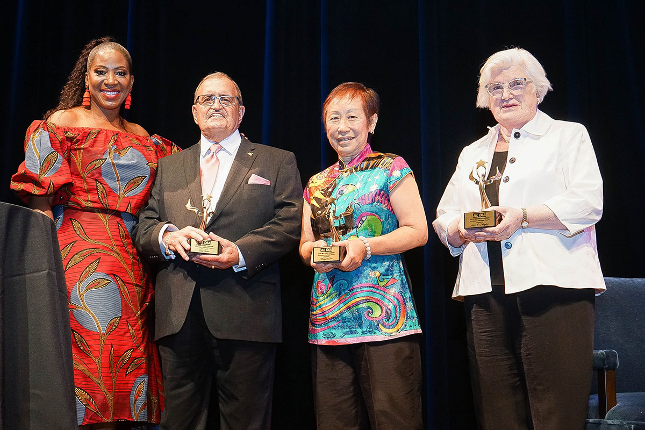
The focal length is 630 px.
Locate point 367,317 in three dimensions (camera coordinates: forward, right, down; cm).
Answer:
(225, 16, 36)

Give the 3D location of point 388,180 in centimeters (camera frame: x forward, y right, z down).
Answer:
(241, 25, -13)

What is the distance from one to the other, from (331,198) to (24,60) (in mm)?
2275

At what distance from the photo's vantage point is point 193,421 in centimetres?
235

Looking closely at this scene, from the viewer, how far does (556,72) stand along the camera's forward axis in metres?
3.30

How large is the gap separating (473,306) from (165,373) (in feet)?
3.78

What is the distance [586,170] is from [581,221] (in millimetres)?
188

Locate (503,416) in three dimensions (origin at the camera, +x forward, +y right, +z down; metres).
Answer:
(2.04, 0.59, 0.65)

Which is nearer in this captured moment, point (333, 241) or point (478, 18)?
point (333, 241)

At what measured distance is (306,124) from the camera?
3.43 meters

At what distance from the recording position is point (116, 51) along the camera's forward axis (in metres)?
2.85

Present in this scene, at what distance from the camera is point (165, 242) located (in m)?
2.36

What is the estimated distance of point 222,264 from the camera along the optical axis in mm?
2279

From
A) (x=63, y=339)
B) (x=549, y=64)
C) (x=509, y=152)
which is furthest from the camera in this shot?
(x=549, y=64)

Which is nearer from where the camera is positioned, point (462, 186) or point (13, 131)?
point (462, 186)

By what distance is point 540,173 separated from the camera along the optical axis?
212cm

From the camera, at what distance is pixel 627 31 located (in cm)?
327

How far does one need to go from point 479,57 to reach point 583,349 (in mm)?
1908

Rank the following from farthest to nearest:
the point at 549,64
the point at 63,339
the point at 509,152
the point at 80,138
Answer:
the point at 549,64, the point at 80,138, the point at 509,152, the point at 63,339

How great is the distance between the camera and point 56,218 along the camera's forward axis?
2.57 metres

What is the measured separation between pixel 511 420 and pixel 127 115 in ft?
8.57

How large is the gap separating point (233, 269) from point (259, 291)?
13 centimetres

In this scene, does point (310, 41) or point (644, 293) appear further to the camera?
point (310, 41)
